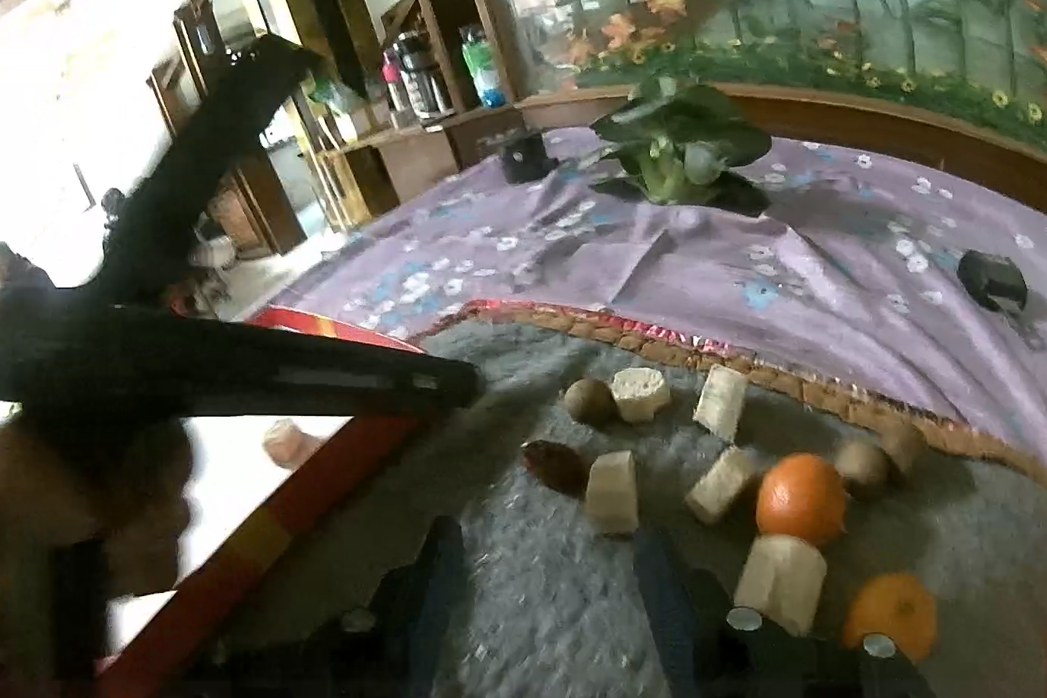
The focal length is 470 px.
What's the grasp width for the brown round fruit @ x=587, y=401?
21 millimeters
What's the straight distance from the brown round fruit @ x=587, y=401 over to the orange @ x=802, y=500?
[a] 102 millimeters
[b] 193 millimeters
[a] 102 millimeters
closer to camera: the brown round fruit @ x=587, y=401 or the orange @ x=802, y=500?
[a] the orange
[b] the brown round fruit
[a] the orange
